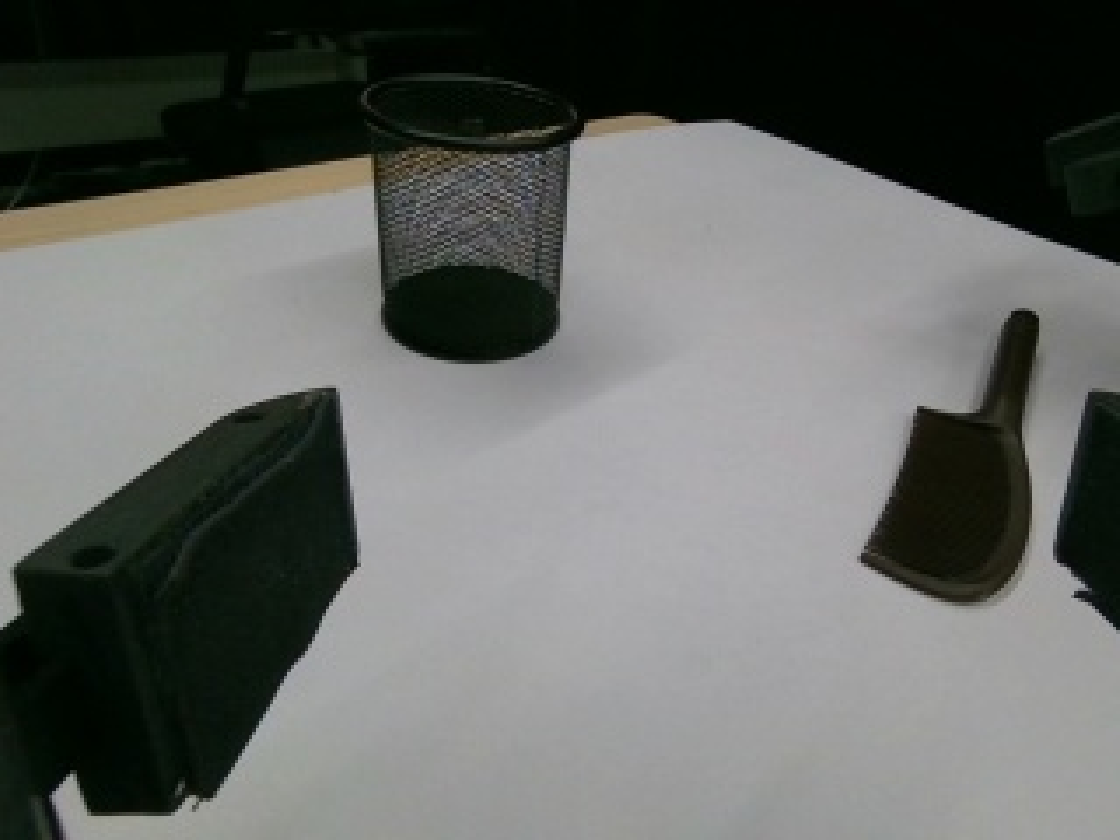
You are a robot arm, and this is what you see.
Which of the image's two halves, right or left, should you print if you want the dark comb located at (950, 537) out of the print? Left.
Seen from the camera, which direction should I sweep my arm to get from the cup over to the dark comb: left or right? Right.
Zoomed in at the top of this image and scrolling down, which of the dark comb or the cup comes into view first? The cup.
